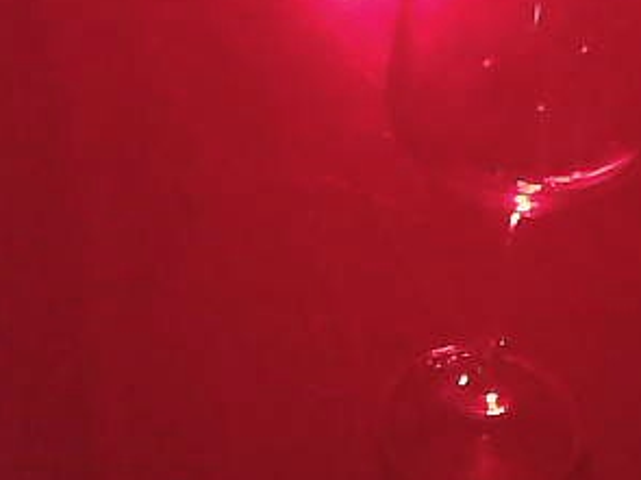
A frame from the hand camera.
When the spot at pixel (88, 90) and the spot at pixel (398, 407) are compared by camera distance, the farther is the spot at pixel (88, 90).
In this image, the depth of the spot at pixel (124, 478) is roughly 356 mm.
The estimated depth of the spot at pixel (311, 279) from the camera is 426 mm.
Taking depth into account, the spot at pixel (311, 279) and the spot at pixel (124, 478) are 113 mm apart.
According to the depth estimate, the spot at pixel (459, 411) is 368 mm from the camera.
